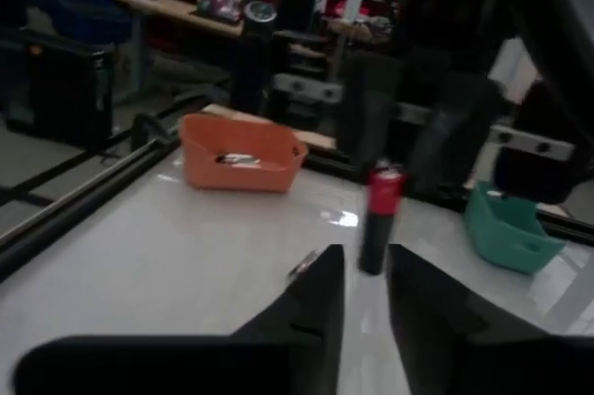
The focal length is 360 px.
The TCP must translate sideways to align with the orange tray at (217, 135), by 17 cm left.
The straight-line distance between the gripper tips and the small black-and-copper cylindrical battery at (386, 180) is 4 cm.
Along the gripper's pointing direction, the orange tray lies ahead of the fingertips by 40 cm.
